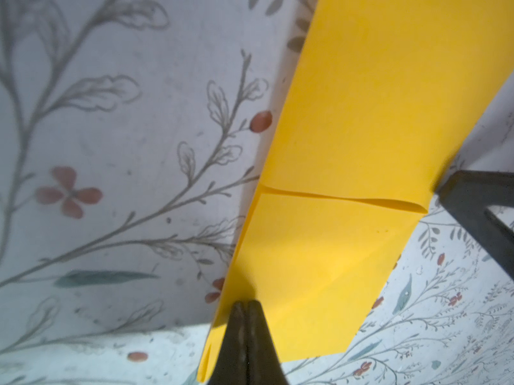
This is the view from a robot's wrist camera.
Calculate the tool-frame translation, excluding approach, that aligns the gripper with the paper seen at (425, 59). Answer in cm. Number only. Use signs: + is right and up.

6.5, 9.2

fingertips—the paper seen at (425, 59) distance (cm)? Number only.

11.6

